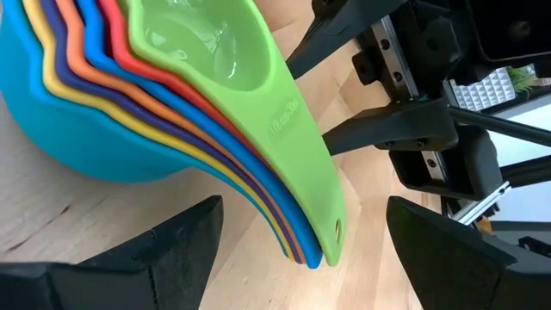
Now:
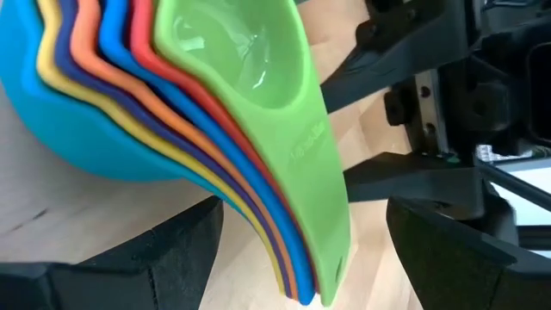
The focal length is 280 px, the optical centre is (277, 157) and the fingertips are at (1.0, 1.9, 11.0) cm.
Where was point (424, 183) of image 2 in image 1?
[400, 124]
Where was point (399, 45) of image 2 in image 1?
[349, 2]
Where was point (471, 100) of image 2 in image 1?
[424, 40]
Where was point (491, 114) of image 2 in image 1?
[443, 47]
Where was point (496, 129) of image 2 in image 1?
[451, 60]
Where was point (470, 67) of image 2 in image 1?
[418, 11]
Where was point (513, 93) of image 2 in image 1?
[457, 24]
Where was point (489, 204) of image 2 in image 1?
[459, 134]
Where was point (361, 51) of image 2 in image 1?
[320, 21]
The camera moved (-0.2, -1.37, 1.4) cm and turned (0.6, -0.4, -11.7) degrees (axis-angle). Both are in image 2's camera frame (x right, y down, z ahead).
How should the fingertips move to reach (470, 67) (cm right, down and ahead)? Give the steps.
Match in image 1: (418, 11)
Lens distortion: small
Without the rotation = (418, 11) rotated by (-0.6, 0.4, 11.7) degrees = (446, 46)
Disparity in x = 446 - 470 = -24 px
Pixels from centre = 446 - 277 = 169 px
Depth = (focal length * move right - pixels from centre * move ahead) / disparity = (280 * (-0.2) - 169 * 1.4) / (-24) = (-56 - 236.6) / (-24) = -292.6 / (-24) = 12.2 cm
Right of the camera = (x - centre x) * depth / focal length = (470 - 277) * 12.2 / 280 = 8.4 cm
Down from the camera = (y - centre y) * depth / focal length = (67 - 157) * 12.2 / 280 = -3.9 cm
From the fingertips = (right, down, depth) - fingertips = (8.4, -3.9, 12.2) - (1.0, 1.9, 11.0) = (7.4, -5.8, 1.2) cm
Would closing now pinch that exact spot? no
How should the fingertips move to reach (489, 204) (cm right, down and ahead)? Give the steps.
Match in image 1: (459, 134)
Lens distortion: small
Without the rotation = (459, 134) rotated by (-0.6, 0.4, 11.7) degrees = (462, 175)
Disparity in y = 175 - 204 = -29 px
Pixels from centre = 175 - 157 = 18 px
Depth = (focal length * move down - pixels from centre * move ahead) / disparity = (280 * (-1.37) - 18 * 1.4) / (-29) = (-383.6 - 25.2) / (-29) = -408.8 / (-29) = 14.1 cm
Right of the camera = (x - centre x) * depth / focal length = (489 - 277) * 14.1 / 280 = 10.7 cm
Down from the camera = (y - centre y) * depth / focal length = (204 - 157) * 14.1 / 280 = 2.4 cm
From the fingertips = (right, down, depth) - fingertips = (10.7, 2.4, 14.1) - (1.0, 1.9, 11.0) = (9.7, 0.5, 3.1) cm
Would closing now pinch that exact spot? no
